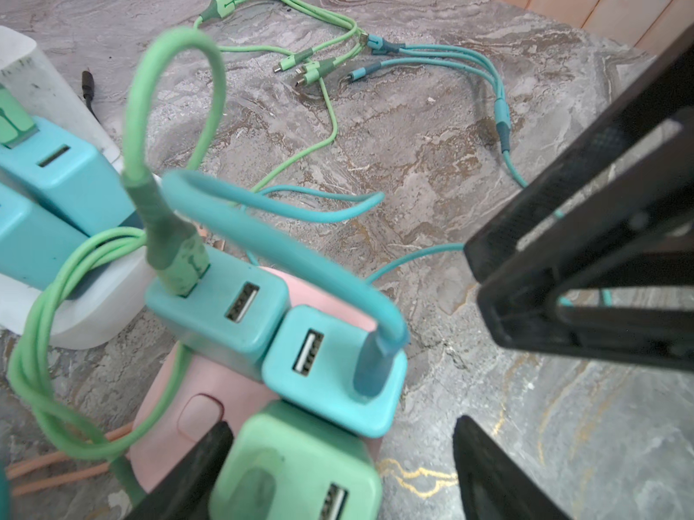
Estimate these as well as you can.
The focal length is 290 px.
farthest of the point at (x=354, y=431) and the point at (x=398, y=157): point at (x=398, y=157)
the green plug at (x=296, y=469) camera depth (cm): 7.1
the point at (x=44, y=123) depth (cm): 12.2
